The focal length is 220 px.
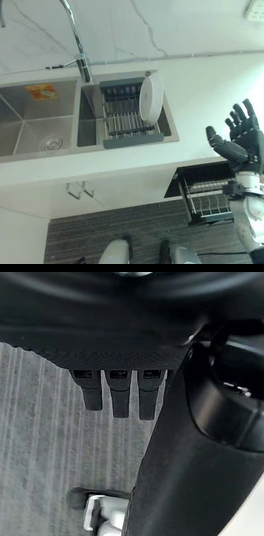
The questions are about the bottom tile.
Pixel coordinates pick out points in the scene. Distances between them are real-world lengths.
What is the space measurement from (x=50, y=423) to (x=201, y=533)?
1.762 feet

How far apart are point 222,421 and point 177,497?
3.1cm

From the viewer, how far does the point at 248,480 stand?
6.0 centimetres

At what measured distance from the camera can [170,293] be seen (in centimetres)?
4.7

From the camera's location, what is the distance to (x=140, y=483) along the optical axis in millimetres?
83

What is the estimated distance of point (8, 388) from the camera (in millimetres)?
561

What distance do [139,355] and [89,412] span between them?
0.521m

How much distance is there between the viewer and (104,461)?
0.559 metres

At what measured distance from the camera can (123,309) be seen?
5.0cm

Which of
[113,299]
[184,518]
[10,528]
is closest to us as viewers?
[113,299]

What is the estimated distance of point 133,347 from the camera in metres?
0.062

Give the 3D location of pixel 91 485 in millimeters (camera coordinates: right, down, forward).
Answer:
(-103, 208, 543)

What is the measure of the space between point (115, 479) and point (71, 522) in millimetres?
145

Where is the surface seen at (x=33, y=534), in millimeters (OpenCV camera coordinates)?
(-235, 313, 509)

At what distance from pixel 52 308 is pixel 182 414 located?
4.1 centimetres

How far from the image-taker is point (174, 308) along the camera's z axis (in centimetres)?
4.9

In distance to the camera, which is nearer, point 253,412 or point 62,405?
point 253,412

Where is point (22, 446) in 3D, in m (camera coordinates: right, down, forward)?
(-0.270, 0.105, 0.538)

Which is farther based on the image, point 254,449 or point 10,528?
point 10,528

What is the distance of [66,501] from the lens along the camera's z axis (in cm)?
52.9

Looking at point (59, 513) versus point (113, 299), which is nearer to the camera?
point (113, 299)

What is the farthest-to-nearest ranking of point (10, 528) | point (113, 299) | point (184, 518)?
point (10, 528) > point (184, 518) > point (113, 299)
